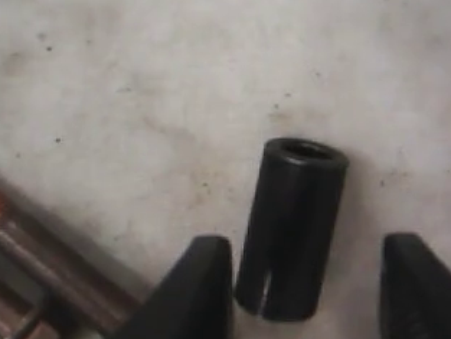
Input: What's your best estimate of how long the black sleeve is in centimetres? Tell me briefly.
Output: I'd put the black sleeve at 3.7 centimetres.
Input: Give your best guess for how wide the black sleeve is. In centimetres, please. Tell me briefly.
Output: Something like 1.7 centimetres.
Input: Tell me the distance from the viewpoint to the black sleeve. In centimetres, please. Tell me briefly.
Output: Estimated at 14.0 centimetres.
